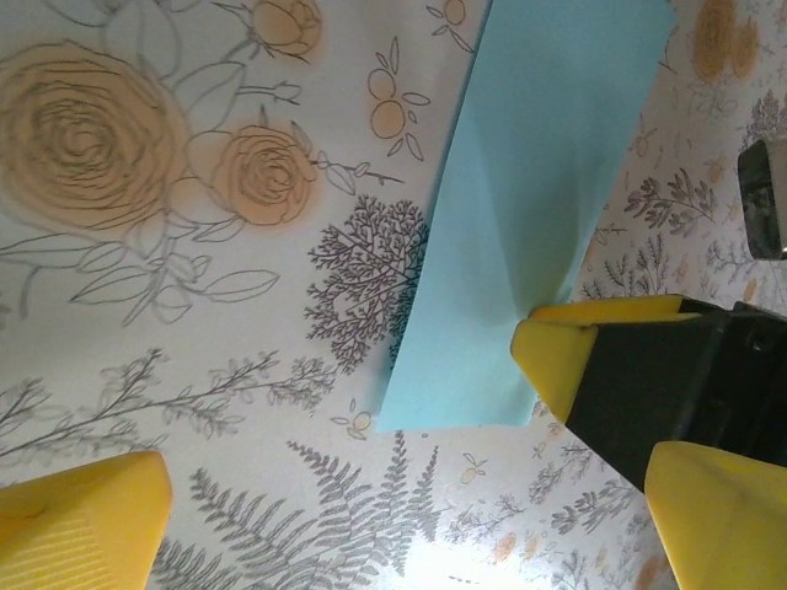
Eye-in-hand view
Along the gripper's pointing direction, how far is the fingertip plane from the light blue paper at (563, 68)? 136 millimeters.
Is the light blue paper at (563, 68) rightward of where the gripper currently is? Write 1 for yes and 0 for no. 1
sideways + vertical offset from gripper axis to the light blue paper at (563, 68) 62 millimeters right, 71 millimeters up.
